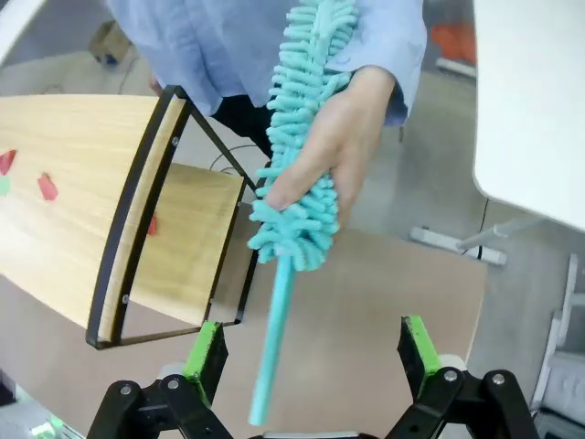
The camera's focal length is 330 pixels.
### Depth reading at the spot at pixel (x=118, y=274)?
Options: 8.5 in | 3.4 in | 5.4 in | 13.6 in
8.5 in

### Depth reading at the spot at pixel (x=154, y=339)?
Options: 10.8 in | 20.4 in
10.8 in

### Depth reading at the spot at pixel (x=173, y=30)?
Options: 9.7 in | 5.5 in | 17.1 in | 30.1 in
17.1 in

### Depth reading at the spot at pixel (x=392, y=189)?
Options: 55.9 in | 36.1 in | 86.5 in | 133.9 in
55.9 in

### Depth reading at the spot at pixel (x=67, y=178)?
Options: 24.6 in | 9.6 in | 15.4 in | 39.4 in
9.6 in

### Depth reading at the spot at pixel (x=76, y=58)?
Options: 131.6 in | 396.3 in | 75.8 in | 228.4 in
75.8 in

